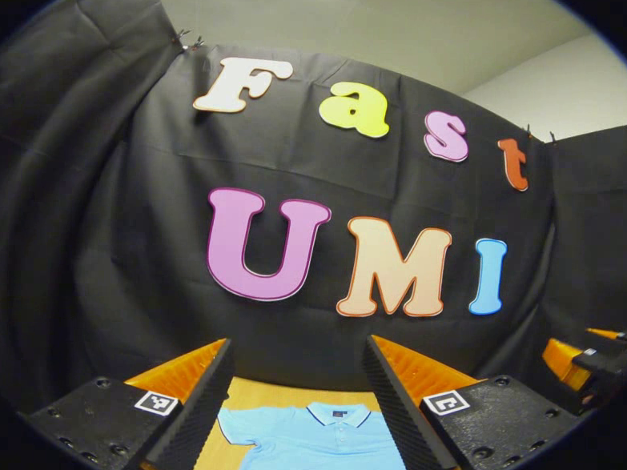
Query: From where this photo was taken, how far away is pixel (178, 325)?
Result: ~61.2 cm
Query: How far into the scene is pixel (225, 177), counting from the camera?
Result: ~65.1 cm
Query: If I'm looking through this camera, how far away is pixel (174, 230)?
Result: ~62.1 cm
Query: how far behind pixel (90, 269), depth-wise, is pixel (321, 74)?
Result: ~20.6 cm
